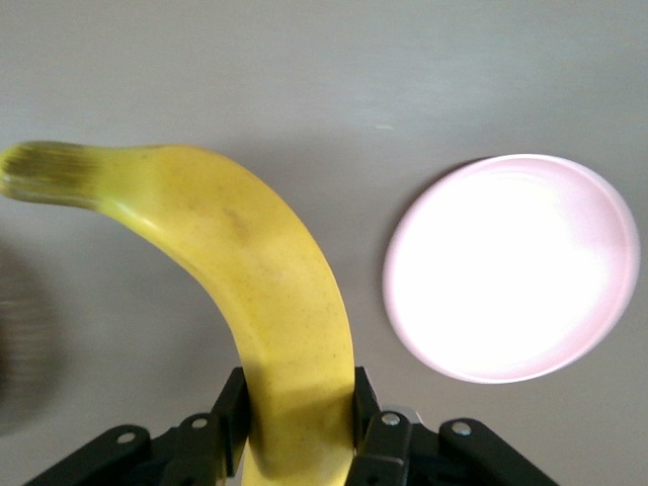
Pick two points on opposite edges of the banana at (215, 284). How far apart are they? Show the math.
Actual span ~ 12.9 cm
Edges: (100, 147), (353, 449)
Apparent span = sqrt((353 - 100)**2 + (449 - 147)**2) = 394 px
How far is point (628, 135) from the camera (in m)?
0.31
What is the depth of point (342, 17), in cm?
29.0
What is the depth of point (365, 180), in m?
0.32
